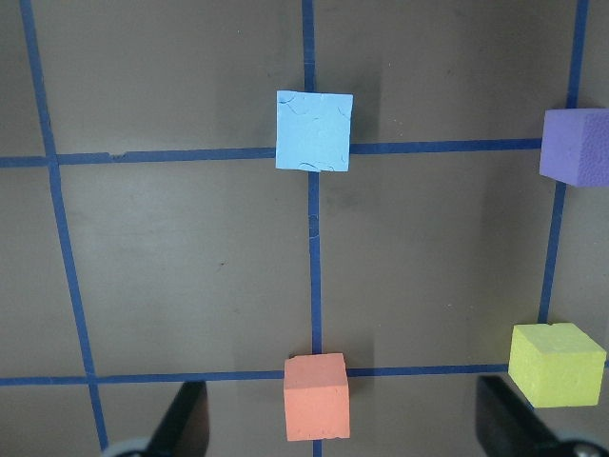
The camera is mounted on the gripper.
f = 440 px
Prompt: So which is further, the surface at column 575, row 414 or the surface at column 155, row 219?
Response: The surface at column 575, row 414.

Prompt: Let me check the distance from the surface at column 366, row 184 to the surface at column 155, row 219. Answer in cm.
Response: 20.7 cm.

Prompt: How much is the distance from the surface at column 121, row 316 to the surface at column 266, row 228? Answer in cm.
Response: 18.1 cm.

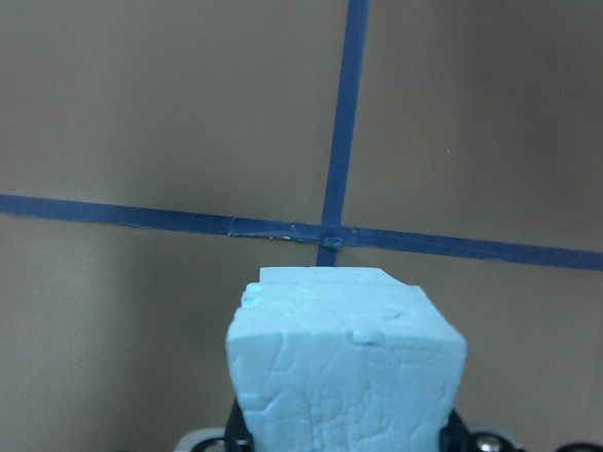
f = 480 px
Prompt: So which is further, the surface at column 553, row 33 or the surface at column 448, row 383?
Response: The surface at column 553, row 33.

Prompt: Let me check the distance from the surface at column 351, row 90 to the surface at column 553, row 33. Answer in cm.
Response: 10.4 cm.

Prompt: How much is the distance from the surface at column 599, row 243 to the surface at column 129, row 146? Answer in cm.
Response: 24.5 cm.

